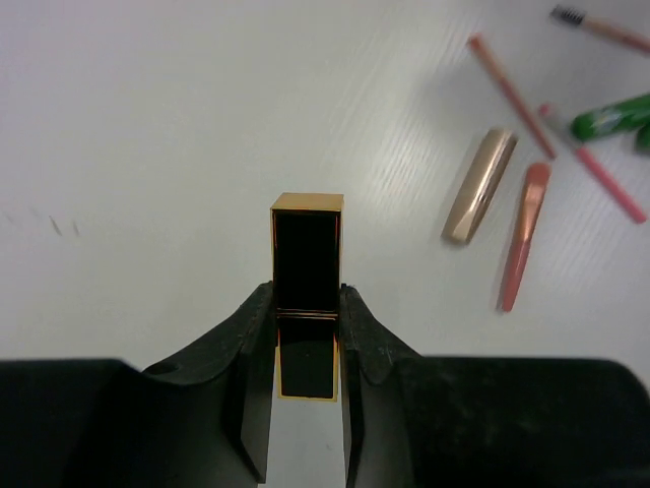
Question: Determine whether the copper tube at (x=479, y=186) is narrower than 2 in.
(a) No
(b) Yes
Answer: b

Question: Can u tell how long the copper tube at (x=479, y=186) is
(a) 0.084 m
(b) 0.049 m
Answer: a

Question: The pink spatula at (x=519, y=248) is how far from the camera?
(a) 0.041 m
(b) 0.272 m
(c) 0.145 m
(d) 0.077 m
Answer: b

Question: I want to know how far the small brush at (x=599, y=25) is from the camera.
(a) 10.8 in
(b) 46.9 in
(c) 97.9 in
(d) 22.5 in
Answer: a

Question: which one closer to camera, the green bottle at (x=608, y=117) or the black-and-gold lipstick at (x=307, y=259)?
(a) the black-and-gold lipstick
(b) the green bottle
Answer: a

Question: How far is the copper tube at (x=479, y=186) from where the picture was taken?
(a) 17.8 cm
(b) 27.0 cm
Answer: b

